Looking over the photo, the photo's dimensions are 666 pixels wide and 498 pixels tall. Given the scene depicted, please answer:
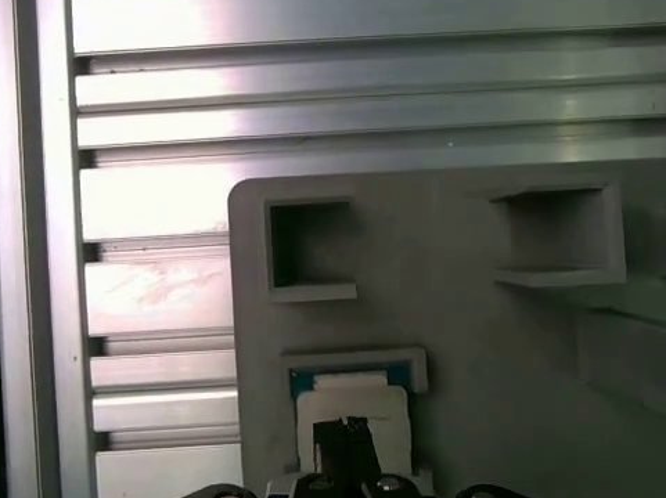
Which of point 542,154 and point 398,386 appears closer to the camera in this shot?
point 398,386

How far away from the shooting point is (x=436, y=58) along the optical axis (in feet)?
0.769

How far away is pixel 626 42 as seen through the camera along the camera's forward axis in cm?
23.9

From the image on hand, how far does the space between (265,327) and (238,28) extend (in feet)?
0.415

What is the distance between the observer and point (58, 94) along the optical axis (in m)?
0.225

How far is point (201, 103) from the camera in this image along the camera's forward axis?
23.0cm

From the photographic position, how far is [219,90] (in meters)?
0.230

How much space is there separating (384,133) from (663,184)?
4.71 inches

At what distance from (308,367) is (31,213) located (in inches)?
5.23

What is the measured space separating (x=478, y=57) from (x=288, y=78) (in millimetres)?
82

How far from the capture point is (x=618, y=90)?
0.782 ft

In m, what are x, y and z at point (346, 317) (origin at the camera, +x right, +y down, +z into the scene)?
(0.005, 0.028, 0.227)

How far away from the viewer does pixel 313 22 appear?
0.231 metres

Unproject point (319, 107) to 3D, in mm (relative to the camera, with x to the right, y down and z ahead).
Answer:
(-6, -60, 232)

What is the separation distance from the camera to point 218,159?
0.231 meters

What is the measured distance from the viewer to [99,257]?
0.755 ft

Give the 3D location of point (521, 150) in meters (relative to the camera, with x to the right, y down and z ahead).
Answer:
(0.080, -0.042, 0.237)

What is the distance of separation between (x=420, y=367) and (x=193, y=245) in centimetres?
10.5

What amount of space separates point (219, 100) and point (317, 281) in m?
0.088
